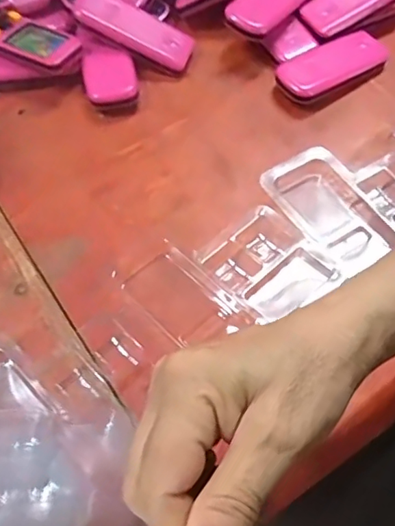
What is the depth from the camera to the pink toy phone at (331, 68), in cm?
47.8
